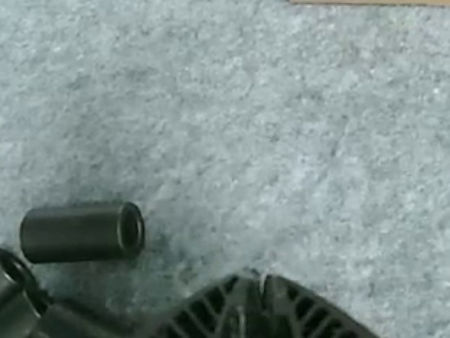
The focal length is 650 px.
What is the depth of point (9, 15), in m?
0.260
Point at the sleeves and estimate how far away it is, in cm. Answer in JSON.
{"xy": [84, 231], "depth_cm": 19.6}
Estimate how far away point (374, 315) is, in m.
0.182
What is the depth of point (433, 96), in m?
0.206
